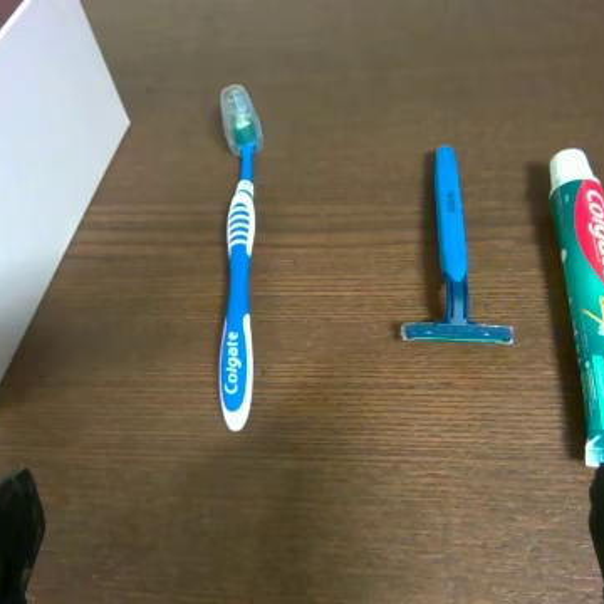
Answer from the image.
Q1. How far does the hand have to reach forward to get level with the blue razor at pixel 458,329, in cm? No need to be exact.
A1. Projected onto the approach axis, the distance from the fingertips to the blue razor at pixel 458,329 comes to 12 centimetres.

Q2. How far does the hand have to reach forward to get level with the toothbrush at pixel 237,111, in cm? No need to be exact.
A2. Projected onto the approach axis, the distance from the fingertips to the toothbrush at pixel 237,111 comes to 23 centimetres.

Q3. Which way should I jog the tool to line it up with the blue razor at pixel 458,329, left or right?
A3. Relative to my fingers, the blue razor at pixel 458,329 is on my right.

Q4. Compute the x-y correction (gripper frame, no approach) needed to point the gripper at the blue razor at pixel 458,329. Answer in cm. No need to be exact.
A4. In the tool frame, pointing the fingers straight at the blue razor at pixel 458,329 calls for a shift of 6 centimetres right and 3 centimetres down.

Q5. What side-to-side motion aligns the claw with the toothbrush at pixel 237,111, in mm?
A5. Lining my fingers up with the toothbrush at pixel 237,111 takes a sideways move of 36 millimetres left.

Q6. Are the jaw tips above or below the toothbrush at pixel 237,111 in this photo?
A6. In the photo, the jaw tips are below the toothbrush at pixel 237,111.

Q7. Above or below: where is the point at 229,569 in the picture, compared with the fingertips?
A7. In the picture, the point at 229,569 is below the fingertips.

